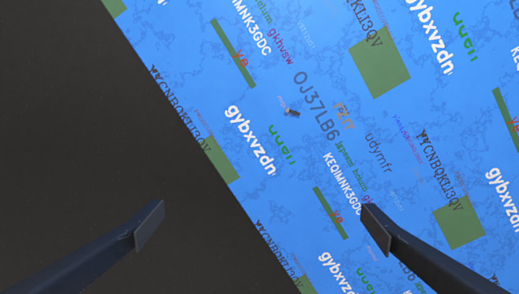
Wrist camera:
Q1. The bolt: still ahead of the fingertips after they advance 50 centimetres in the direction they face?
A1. No.

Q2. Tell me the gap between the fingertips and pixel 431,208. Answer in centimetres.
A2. The separation between the fingertips and pixel 431,208 measures 40 centimetres.

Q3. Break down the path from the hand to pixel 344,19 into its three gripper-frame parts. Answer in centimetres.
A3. The move that takes the tool tip to pixel 344,19, in its own frame, is 11 centimetres right, 15 centimetres up and 27 centimetres forward.

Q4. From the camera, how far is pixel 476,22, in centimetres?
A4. The range from the camera to pixel 476,22 is 35 centimetres.

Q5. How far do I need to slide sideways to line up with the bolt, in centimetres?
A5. The horizontal offset in the image from the tool tip to the bolt is 4 centimetres right.

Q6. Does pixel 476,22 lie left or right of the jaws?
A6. Relative to the gripper, pixel 476,22 is on the right.

